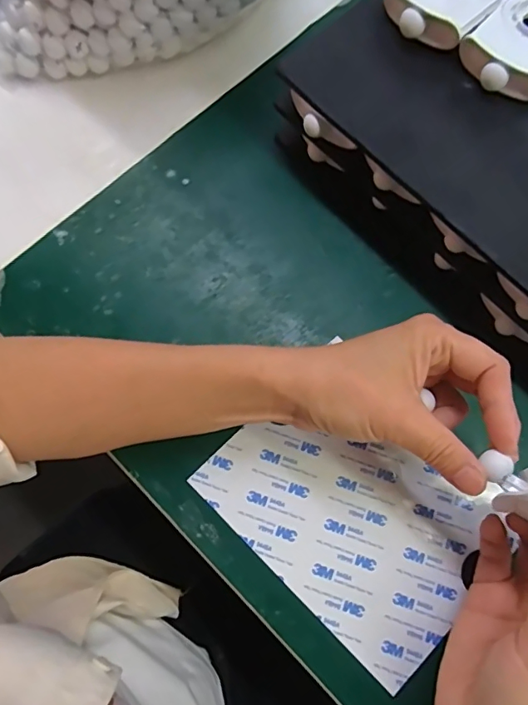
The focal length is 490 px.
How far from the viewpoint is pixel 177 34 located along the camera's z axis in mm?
379

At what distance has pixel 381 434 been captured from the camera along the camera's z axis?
9.32 inches

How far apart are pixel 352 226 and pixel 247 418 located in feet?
0.59

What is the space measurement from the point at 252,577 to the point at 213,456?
0.08 metres

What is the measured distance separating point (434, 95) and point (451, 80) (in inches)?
0.68

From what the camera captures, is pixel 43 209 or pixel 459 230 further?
pixel 43 209

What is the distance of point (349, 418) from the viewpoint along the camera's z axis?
0.24m

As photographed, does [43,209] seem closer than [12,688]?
No

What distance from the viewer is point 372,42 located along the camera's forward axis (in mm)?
340

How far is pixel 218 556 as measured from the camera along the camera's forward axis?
0.29 m

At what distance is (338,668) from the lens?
0.27 m

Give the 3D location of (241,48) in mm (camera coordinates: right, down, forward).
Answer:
(-17, -240, 420)

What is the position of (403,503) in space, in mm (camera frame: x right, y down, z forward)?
(88, 95, 296)

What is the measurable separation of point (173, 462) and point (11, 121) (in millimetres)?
295

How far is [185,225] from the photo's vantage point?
36.9 centimetres

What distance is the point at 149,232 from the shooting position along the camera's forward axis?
367 mm

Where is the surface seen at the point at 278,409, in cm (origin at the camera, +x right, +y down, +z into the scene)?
(0.8, 3.2, 26.2)

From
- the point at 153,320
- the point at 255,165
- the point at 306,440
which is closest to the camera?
the point at 306,440

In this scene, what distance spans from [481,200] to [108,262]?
0.815 ft

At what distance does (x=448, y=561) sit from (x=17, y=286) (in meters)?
0.34

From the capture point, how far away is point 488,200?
11.66 inches

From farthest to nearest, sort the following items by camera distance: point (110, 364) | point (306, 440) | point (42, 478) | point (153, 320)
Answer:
point (42, 478) → point (153, 320) → point (306, 440) → point (110, 364)

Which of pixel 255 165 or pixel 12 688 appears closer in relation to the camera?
pixel 12 688
